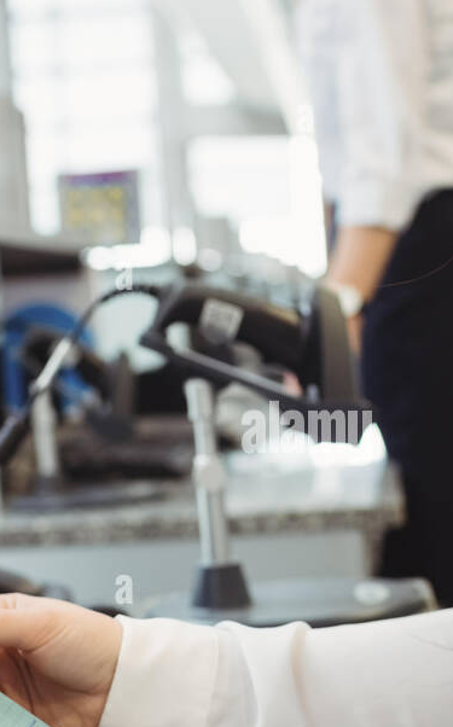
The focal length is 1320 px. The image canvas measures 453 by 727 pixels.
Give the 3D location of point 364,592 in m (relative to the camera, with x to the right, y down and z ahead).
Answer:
(0.13, 0.21, 1.19)

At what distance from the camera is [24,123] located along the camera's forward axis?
109 inches

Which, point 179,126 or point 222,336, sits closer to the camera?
point 222,336

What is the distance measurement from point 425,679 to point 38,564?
960 mm

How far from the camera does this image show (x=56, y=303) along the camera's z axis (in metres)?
2.71

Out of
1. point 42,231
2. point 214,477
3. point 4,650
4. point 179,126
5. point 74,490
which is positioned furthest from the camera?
point 179,126

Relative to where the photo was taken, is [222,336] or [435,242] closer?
[222,336]

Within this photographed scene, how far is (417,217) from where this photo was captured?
211 cm

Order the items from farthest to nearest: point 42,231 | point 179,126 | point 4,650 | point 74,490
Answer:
1. point 179,126
2. point 42,231
3. point 74,490
4. point 4,650

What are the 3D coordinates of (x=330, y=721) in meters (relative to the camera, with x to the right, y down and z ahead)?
(0.06, 0.21, 0.75)

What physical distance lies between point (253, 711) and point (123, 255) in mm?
2239

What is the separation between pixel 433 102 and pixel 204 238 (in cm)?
375

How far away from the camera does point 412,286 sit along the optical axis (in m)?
2.02

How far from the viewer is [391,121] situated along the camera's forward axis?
6.62ft

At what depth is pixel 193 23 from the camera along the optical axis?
33.1 feet

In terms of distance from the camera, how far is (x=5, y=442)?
48.3 inches

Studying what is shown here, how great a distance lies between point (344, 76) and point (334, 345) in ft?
3.28

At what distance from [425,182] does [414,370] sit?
0.29 m

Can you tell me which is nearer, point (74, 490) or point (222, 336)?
point (222, 336)

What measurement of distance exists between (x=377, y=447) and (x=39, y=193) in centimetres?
128

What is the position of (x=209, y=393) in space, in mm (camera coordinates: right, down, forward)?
(-16, 28, 1249)

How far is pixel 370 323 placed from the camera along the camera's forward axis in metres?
2.10

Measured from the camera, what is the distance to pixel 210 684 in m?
0.76
